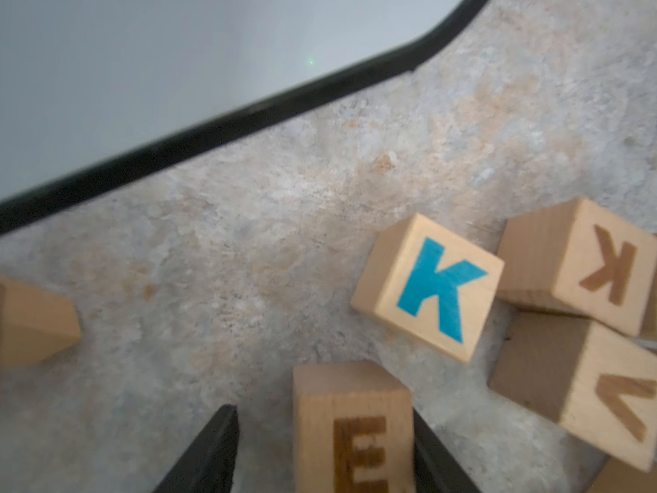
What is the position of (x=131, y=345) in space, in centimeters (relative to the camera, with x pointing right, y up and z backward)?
(-6.5, -3.0, -9.6)

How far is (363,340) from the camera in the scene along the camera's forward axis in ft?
0.35

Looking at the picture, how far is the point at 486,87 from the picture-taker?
0.13m

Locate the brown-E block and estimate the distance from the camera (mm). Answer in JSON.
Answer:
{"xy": [352, 441], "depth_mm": 75}

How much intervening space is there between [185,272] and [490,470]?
12.7cm

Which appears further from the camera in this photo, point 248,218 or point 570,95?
point 570,95

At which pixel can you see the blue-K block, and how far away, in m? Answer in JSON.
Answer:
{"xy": [430, 290], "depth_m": 0.082}

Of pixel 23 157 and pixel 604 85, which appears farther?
pixel 604 85

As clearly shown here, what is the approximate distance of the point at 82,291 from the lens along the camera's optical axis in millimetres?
95

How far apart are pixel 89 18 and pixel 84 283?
0.09 m

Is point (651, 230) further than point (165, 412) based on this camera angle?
Yes

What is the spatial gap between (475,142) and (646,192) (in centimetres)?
8.0

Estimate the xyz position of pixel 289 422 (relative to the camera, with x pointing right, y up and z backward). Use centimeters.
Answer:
(-1.3, -5.6, -10.1)

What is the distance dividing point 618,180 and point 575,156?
0.071 ft

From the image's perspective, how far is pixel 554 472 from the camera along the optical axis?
114 millimetres

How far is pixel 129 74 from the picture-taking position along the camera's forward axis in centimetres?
10.2

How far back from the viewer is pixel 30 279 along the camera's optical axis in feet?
0.30

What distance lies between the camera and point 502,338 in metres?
0.12

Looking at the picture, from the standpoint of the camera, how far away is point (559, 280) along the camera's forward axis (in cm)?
8.7
